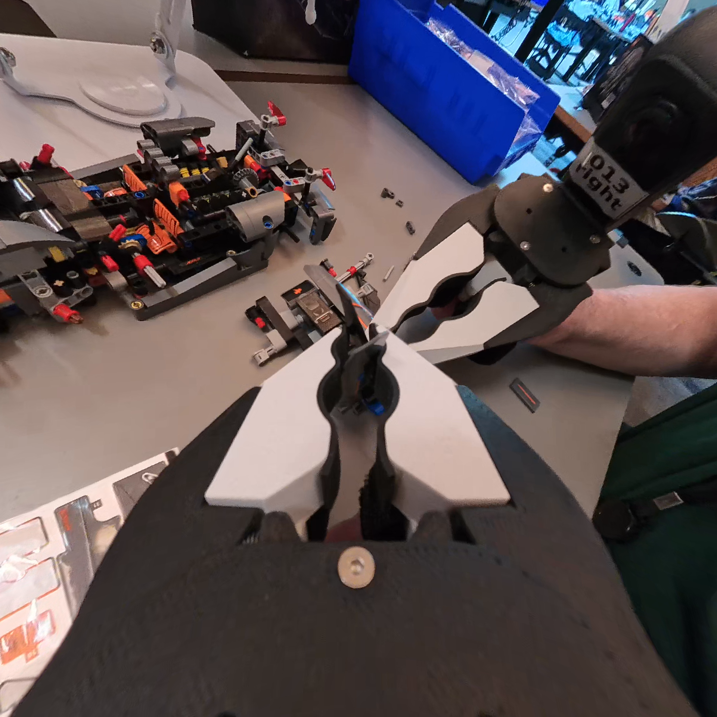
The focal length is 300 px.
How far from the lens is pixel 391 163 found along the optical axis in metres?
0.399

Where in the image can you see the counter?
(136, 388)

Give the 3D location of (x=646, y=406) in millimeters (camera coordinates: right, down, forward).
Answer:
(1684, 282, 1756)

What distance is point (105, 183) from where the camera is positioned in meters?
0.213

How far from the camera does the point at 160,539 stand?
5.6 centimetres

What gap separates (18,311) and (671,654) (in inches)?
16.92

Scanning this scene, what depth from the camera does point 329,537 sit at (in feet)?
0.576

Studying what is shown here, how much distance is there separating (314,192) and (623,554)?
0.380 metres

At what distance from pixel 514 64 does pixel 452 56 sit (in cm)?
20.4

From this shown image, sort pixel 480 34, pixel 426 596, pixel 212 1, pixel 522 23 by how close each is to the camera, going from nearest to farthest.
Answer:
1. pixel 426 596
2. pixel 212 1
3. pixel 480 34
4. pixel 522 23

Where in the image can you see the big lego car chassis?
(155, 217)

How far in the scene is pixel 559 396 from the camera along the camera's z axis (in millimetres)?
311

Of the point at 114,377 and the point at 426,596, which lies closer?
the point at 426,596

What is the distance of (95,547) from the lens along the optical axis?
13.9cm

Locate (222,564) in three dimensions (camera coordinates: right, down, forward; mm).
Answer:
(-22, 34, 49)

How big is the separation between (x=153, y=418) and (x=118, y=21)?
44.5 centimetres

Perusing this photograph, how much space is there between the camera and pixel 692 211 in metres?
1.382

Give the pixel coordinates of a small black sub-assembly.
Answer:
(298,314)

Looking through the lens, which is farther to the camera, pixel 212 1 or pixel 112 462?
pixel 212 1

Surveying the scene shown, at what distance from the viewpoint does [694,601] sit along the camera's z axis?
7.16 inches
